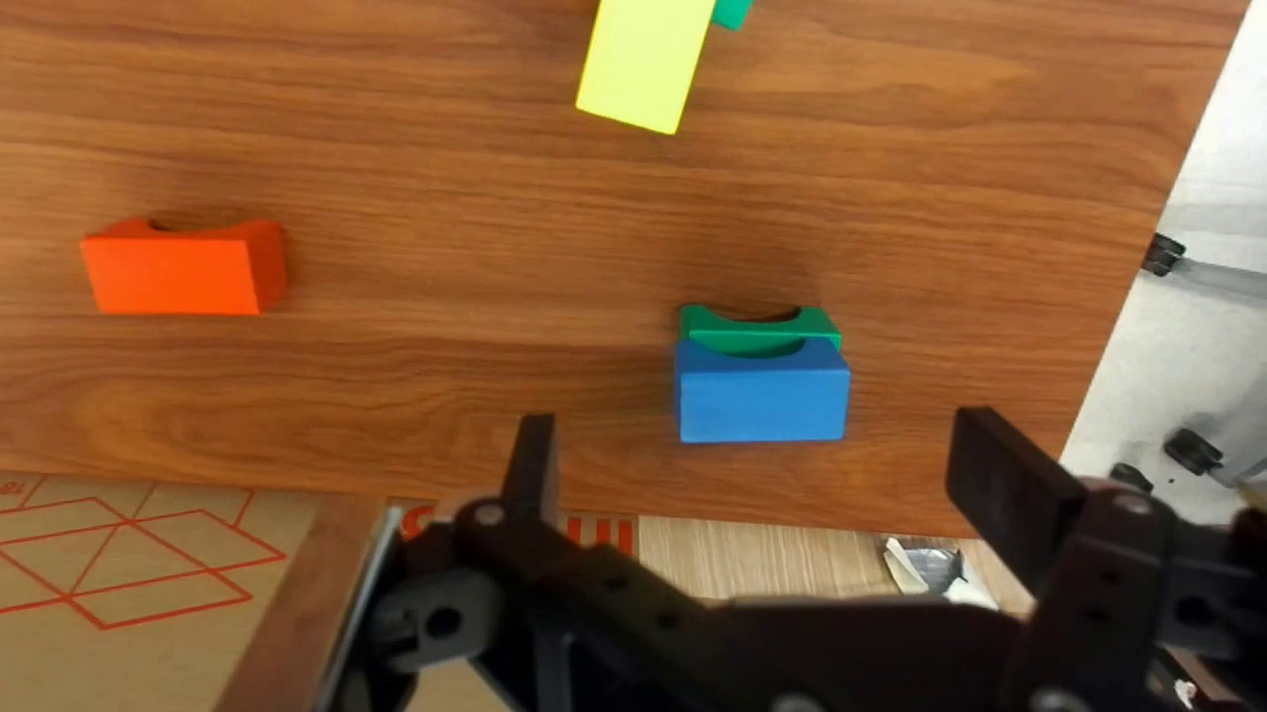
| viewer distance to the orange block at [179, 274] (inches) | 10.8 |
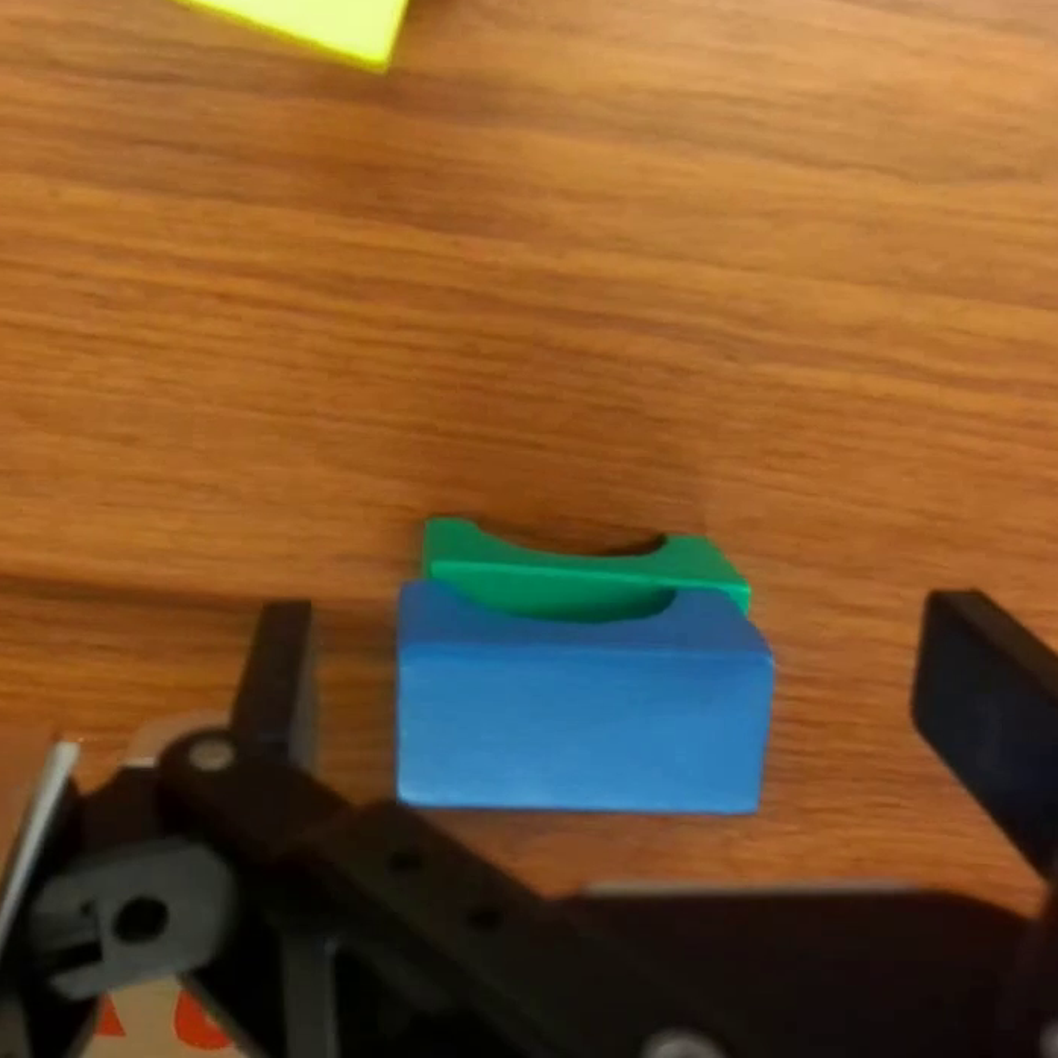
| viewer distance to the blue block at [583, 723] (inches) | 7.7 |
